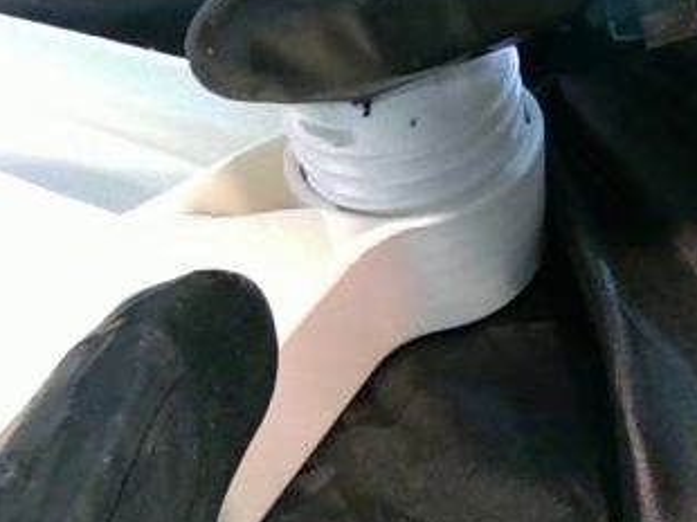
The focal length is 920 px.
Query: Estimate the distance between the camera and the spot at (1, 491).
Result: 6.3 cm
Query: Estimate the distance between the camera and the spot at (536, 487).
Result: 13.8 cm
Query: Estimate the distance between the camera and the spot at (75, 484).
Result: 6.3 cm
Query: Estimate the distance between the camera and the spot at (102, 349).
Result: 7.8 cm
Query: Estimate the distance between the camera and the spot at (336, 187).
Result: 15.2 cm
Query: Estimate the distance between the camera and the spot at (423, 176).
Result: 14.6 cm
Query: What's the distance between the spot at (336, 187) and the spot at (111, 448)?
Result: 9.1 cm
